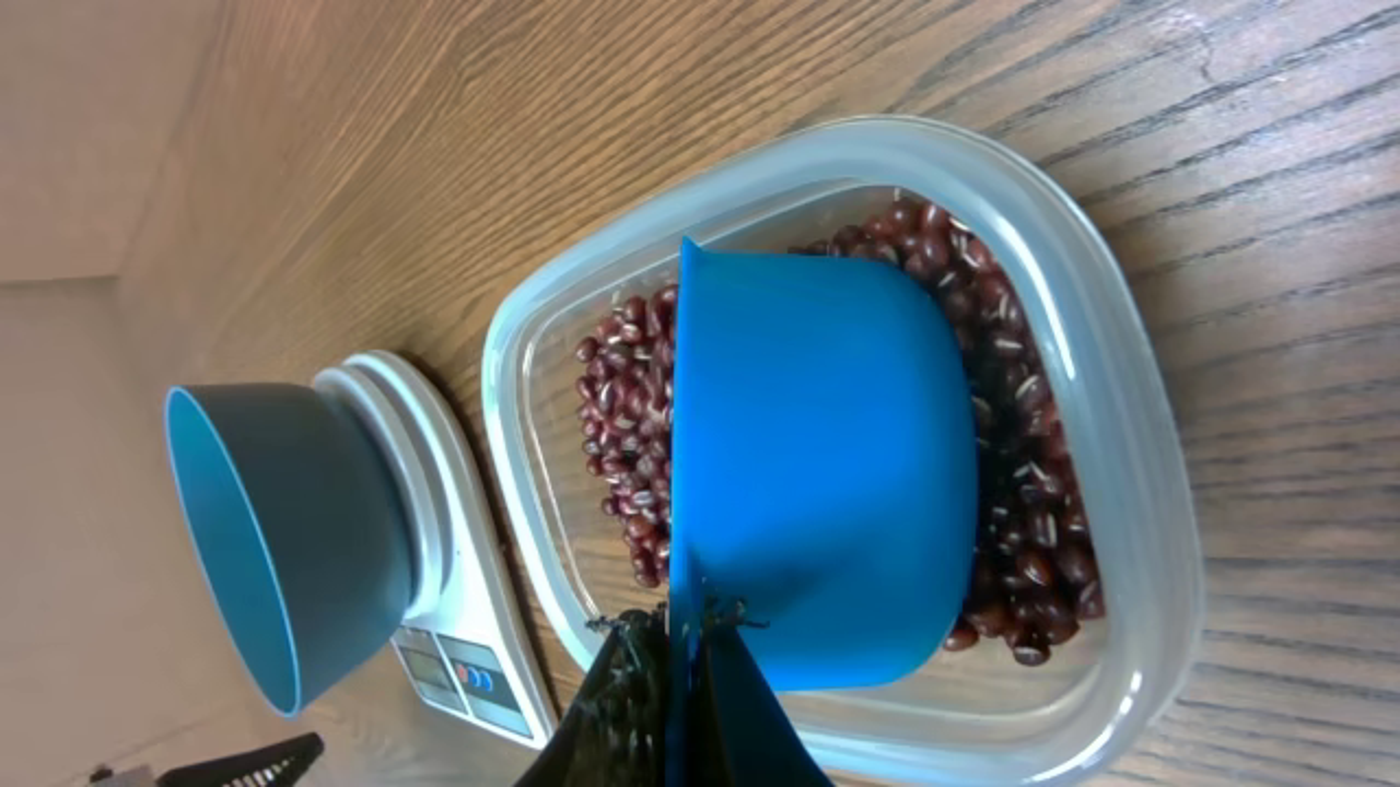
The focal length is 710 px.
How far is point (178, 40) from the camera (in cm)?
48.9
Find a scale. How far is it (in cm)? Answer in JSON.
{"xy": [460, 637], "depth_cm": 37.5}
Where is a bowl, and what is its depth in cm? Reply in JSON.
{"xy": [285, 482], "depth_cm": 29.3}
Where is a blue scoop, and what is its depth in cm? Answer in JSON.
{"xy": [823, 447], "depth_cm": 10.9}
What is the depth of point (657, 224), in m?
0.141
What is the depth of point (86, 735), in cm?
88.4
